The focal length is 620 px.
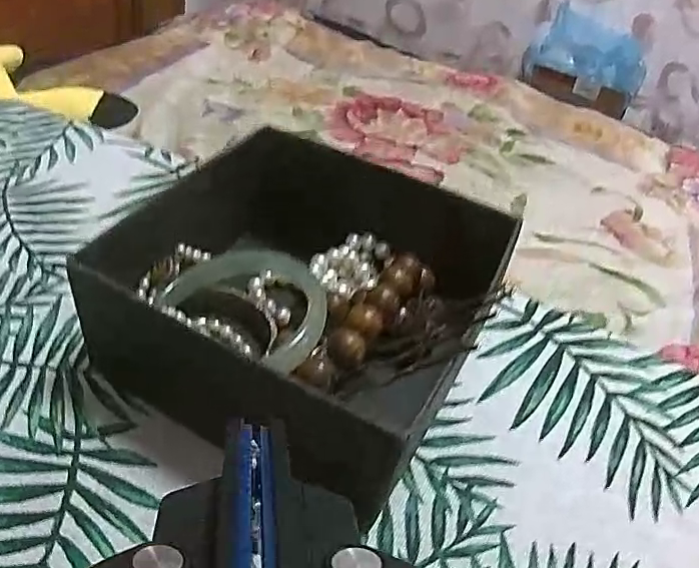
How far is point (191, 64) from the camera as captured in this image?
1.105m

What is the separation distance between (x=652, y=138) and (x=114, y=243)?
1.324 metres

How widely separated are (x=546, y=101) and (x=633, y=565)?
1.202 m

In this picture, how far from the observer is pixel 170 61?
1087mm

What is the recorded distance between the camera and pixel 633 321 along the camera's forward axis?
755 millimetres

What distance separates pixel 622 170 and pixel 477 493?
106.0cm

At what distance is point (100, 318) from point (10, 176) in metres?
0.186

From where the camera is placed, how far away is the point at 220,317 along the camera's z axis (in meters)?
0.259

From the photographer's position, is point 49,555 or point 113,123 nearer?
point 49,555

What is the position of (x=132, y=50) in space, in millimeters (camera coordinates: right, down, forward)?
(-416, -465, 1105)

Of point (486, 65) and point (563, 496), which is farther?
point (486, 65)

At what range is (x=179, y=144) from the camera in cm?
90.8

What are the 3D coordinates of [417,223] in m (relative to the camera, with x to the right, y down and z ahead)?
(0.030, -0.026, 0.271)

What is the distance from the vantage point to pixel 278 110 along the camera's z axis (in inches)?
42.40

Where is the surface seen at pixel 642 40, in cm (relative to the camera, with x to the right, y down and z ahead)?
(95.7, -75.9, 170.3)

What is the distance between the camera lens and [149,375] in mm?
206

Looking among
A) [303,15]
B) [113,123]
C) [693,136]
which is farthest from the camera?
[693,136]

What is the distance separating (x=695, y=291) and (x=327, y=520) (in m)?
0.927

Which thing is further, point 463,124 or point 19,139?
point 463,124

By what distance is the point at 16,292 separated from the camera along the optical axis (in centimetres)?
25.6

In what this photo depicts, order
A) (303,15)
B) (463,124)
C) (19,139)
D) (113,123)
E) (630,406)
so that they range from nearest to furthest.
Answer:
(630,406), (19,139), (113,123), (463,124), (303,15)

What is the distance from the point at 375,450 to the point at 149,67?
1056 millimetres

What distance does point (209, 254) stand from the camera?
0.260m
